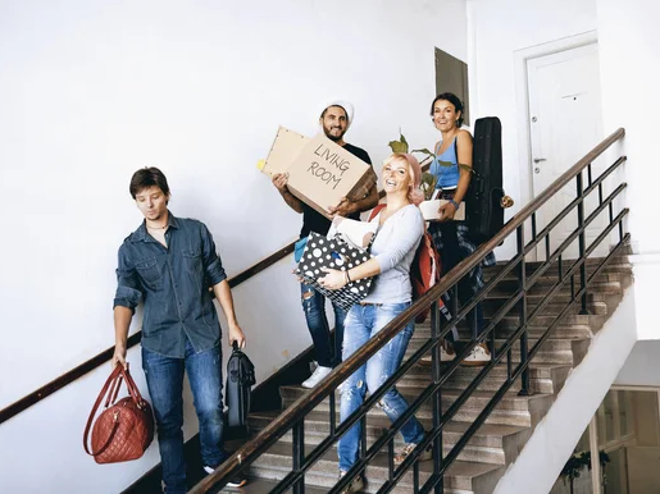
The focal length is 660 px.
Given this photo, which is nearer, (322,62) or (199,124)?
(199,124)

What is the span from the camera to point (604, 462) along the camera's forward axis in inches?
264

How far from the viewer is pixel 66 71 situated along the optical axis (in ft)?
9.38

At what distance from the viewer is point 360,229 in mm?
2428

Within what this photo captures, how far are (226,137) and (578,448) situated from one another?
200 inches

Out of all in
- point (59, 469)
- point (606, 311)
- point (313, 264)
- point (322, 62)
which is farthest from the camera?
point (322, 62)

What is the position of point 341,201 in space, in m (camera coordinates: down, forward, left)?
(-0.20, 2.88, -0.05)

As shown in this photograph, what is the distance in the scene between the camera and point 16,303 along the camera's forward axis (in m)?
2.65

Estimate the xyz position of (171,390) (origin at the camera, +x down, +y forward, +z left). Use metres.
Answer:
(0.59, 2.70, 0.65)

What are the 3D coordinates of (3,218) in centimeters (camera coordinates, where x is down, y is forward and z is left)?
(-12, 263, 131)

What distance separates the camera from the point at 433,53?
17.7 ft

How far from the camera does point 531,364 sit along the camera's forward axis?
9.77 ft

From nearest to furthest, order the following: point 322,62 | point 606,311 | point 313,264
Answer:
point 313,264 < point 606,311 < point 322,62

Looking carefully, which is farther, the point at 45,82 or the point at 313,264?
the point at 45,82

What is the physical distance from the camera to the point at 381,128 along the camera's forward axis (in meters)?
4.75

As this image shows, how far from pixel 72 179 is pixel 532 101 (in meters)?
3.88

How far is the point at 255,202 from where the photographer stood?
3732 millimetres

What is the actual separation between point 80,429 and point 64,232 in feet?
2.77

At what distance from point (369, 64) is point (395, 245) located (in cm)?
272

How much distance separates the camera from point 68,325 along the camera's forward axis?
2807 millimetres

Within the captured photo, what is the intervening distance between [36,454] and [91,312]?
2.02ft

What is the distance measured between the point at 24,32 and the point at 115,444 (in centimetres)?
173
